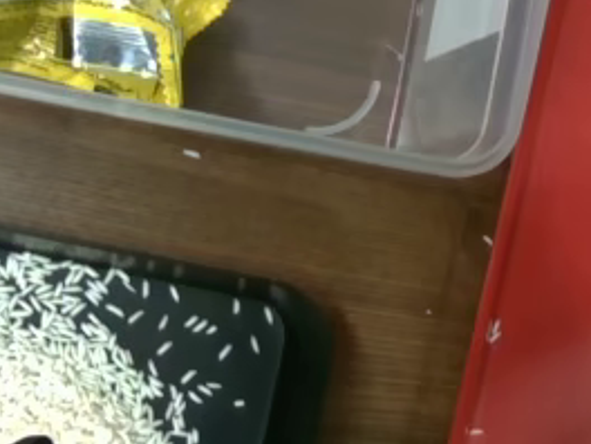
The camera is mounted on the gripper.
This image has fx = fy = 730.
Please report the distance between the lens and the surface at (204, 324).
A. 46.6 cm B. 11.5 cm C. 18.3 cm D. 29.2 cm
D. 29.2 cm
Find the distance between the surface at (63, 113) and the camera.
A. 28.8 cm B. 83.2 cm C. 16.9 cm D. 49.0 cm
A. 28.8 cm
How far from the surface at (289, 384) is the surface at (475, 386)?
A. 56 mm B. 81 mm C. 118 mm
B. 81 mm
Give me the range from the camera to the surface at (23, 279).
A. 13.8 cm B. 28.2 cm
B. 28.2 cm
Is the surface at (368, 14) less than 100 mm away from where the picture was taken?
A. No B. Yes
A. No
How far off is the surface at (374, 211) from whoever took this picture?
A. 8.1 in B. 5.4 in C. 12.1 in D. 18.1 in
C. 12.1 in
